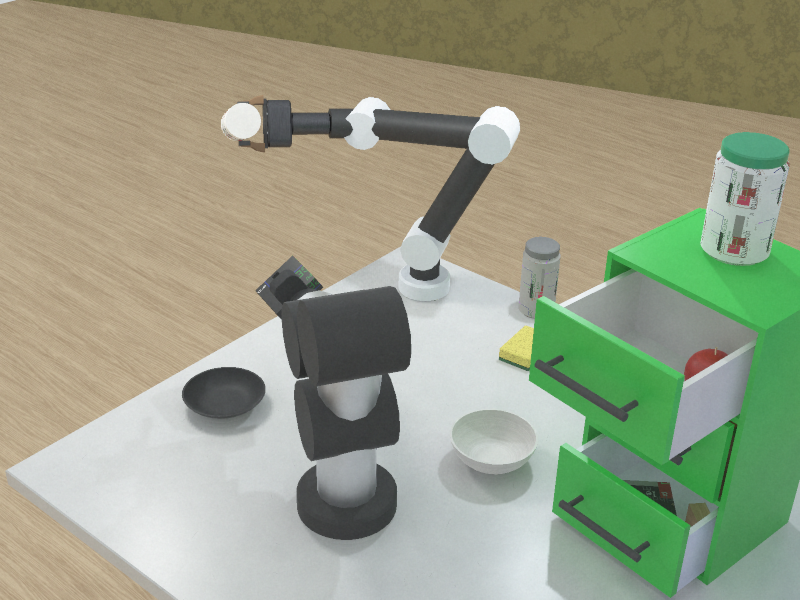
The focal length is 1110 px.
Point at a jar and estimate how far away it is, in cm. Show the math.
Location: (538, 273)
Edges: (521, 276), (557, 279)
Size in pixels = √((557 − 521)² + (279 − 276)²) = 36 px
Real size ≈ 6.3 cm
Depth = focal length × real size ÷ size in pixels = 1110 × 6.3 ÷ 36 = 194.2 cm
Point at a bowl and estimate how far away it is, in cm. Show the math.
Location: (493, 440)
Edges: (451, 441), (537, 441)
Size in pixels = 537 − 451 = 86 px
Real size ≈ 12.8 cm
Depth = focal length × real size ÷ size in pixels = 1110 × 12.8 ÷ 86 = 165.2 cm
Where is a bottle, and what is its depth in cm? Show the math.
Location: (240, 122)
Edges: (223, 130), (258, 113)
Size in pixels = √((258 − 223)² + (130 − 113)²) = 39 px
Real size ≈ 6.7 cm
Depth = focal length × real size ÷ size in pixels = 1110 × 6.7 ÷ 39 = 190.7 cm
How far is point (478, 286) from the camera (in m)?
2.090
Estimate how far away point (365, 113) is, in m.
2.012
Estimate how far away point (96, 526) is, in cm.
153.2
